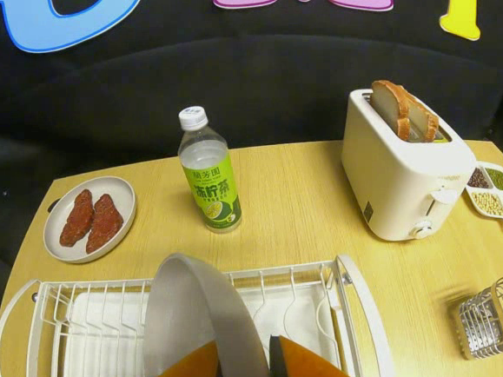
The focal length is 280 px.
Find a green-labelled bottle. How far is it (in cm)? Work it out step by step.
Position in the image: (209, 171)
Edge pixels: (186, 177), (230, 161)
Size in pixels = sqrt((230 - 186)**2 + (177 - 161)**2) = 47 px
Real size ~ 5.7 cm
Distance from the camera = focal length * real size / size in pixels = 280 * 5.7 / 47 = 34.0 cm
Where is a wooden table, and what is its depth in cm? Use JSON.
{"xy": [299, 207], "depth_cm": 45.7}
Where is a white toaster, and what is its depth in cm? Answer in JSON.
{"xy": [403, 171], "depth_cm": 28.3}
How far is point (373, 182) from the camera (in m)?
0.359
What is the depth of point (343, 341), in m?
0.300
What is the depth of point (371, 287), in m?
0.353
